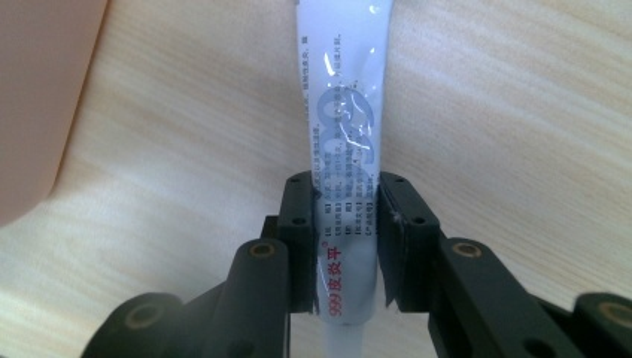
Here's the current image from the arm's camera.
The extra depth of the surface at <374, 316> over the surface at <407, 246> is 0.057 m.
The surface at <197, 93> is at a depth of 0.112 m.
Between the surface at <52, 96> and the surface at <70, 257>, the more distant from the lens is the surface at <70, 257>.
